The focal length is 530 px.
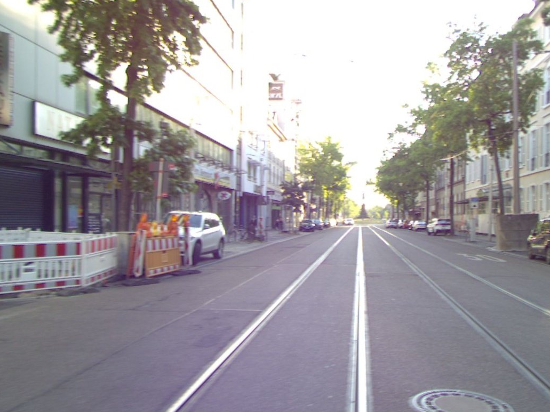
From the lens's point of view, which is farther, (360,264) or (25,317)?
(360,264)

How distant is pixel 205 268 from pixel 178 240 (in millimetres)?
1456

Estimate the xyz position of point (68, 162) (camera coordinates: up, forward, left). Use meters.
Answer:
(1.31, 16.76, 6.44)

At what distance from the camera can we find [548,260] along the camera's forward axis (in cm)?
1964

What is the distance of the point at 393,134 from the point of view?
212 ft

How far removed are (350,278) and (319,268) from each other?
7.83 feet

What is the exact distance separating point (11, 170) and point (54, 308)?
9.76m

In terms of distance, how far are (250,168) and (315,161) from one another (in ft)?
64.6

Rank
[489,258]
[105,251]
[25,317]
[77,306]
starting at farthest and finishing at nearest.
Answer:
[489,258], [105,251], [77,306], [25,317]

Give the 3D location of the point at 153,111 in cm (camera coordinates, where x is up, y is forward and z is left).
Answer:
(468, 2750, 621)

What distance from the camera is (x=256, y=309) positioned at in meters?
8.47

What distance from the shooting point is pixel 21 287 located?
10138mm

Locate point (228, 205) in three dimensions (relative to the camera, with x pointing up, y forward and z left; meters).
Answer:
(0.03, 43.41, 3.75)

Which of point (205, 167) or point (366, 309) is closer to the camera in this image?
point (366, 309)

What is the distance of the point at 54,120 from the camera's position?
1804cm

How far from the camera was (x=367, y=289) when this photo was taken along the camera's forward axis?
10.8m

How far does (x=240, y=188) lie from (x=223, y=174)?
323 inches

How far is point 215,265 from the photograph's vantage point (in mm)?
17154

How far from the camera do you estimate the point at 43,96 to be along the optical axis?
57.8 feet

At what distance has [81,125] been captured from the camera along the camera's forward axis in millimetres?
14412

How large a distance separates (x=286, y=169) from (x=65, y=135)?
195 ft

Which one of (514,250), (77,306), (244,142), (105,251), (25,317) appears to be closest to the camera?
(25,317)

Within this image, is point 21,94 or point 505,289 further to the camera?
point 21,94
